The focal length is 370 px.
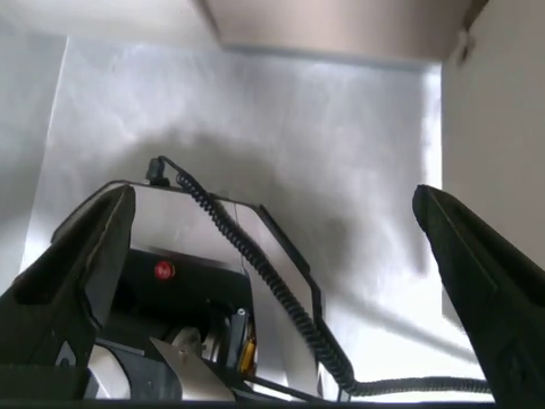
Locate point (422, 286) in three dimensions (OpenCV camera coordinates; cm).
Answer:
(26.8, 14.7, 68.0)

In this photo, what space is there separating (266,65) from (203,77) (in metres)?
0.135

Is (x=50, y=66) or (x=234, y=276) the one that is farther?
(x=50, y=66)

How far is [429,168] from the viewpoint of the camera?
693mm

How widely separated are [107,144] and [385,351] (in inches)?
27.65

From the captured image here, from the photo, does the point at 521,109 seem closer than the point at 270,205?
Yes

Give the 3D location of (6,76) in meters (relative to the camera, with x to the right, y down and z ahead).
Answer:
(-0.528, -0.254, 0.699)

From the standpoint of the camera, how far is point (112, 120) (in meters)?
0.805

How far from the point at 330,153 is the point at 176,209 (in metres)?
0.336

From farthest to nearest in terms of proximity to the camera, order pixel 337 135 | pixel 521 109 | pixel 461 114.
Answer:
1. pixel 337 135
2. pixel 461 114
3. pixel 521 109

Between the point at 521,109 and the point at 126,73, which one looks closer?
the point at 521,109

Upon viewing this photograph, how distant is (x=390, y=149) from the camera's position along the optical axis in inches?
27.90

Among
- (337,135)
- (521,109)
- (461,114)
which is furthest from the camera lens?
(337,135)

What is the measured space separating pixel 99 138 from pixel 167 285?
0.445 meters

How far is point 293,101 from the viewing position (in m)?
0.745

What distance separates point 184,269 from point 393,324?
39.8 centimetres

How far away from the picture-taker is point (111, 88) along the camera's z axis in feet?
2.661

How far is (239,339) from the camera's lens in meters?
0.505

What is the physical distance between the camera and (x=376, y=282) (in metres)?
0.693

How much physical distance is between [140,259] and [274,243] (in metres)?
0.203

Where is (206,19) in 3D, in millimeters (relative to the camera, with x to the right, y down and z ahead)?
(-100, -278, 550)

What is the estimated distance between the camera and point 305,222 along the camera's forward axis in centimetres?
72.4

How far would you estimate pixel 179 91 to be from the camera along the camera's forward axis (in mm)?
784
